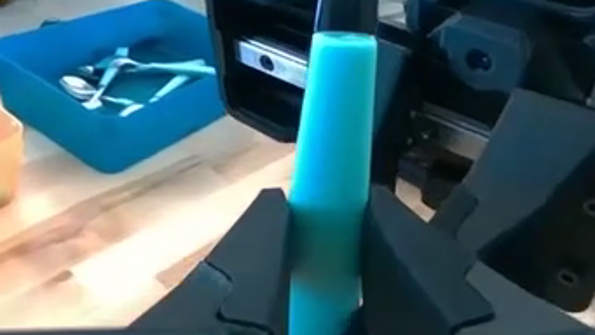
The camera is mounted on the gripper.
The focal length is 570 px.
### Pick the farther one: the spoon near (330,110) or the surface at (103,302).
It's the surface at (103,302).

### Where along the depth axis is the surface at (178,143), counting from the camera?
57.5 cm, roughly.

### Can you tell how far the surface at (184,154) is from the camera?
56.3 cm or so.

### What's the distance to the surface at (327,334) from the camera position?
Its depth is about 10.7 cm.

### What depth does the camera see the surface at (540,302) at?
About 6.7 cm from the camera.

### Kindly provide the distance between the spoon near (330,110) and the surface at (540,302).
It's about 4.5 cm.

